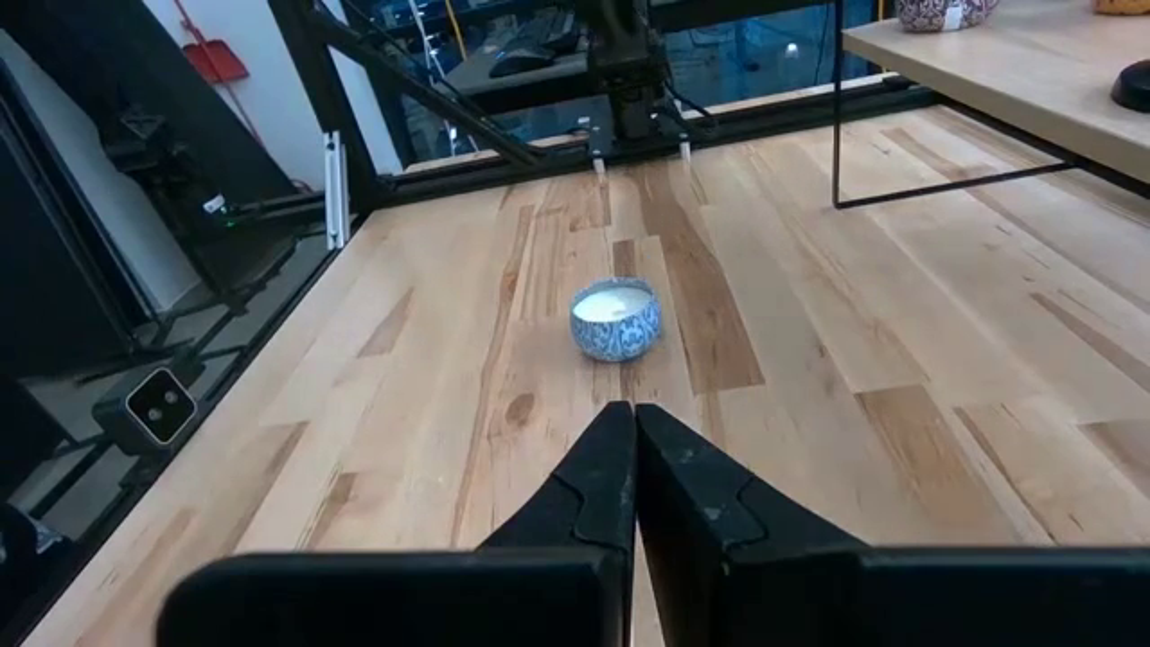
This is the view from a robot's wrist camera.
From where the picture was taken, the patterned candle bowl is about sixteen inches away.
